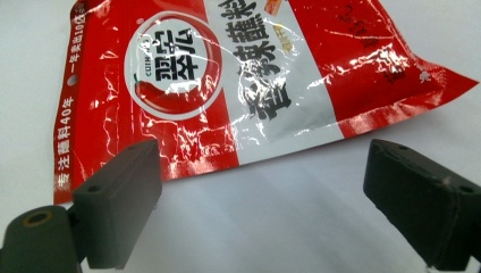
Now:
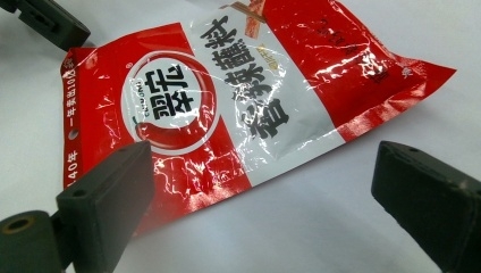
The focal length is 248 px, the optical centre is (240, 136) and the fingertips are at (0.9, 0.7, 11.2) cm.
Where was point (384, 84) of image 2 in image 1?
[397, 85]
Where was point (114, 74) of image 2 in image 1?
[123, 27]
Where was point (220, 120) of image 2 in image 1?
[221, 92]
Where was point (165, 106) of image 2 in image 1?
[168, 69]
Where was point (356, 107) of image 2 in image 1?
[363, 104]
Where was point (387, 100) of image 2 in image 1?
[397, 103]
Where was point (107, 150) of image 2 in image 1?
[102, 103]
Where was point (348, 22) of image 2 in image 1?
[374, 12]
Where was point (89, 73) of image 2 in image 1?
[98, 22]
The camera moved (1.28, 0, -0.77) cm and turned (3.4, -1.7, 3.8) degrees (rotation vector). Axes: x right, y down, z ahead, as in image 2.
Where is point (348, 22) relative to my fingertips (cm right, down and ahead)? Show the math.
Match in image 1: (374, 12)
Lens distortion: small
Without the rotation = (374, 12) rotated by (-3.4, 1.7, -3.8) degrees = (372, 19)
Parallax in x = 372 - 348 = 24 px
Pixels from centre = 372 - 240 = 132 px
Depth = (focal length × move right - pixels from centre × move ahead) / parallax = (248 × 1.28 - 132 × (-0.77)) / 24 = (317.44 - (-101.64)) / 24 = 419.08 / 24 = 17.5 cm
Right of the camera ≈ 7.8 cm
Down from the camera ≈ -8.1 cm
Offset = (right, down, depth) - fingertips = (7.8, -8.1, 17.5) - (0.9, 0.7, 11.2) = (6.9, -8.8, 6.3) cm
Is that point where the fingertips would close? no
